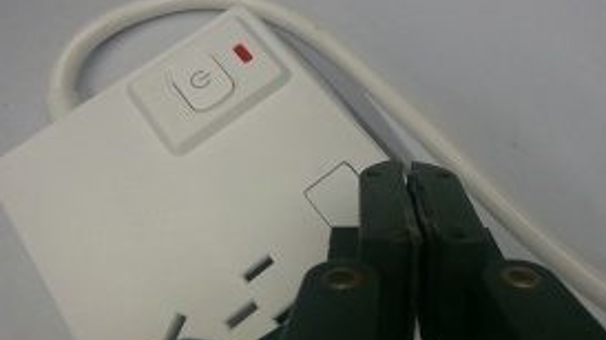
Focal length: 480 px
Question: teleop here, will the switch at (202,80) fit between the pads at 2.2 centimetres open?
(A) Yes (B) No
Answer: A

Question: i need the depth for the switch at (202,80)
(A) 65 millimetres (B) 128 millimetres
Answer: B

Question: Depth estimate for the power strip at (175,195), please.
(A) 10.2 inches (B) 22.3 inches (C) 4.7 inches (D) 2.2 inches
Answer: C

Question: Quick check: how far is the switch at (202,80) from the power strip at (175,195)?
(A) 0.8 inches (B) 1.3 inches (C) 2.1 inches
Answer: B

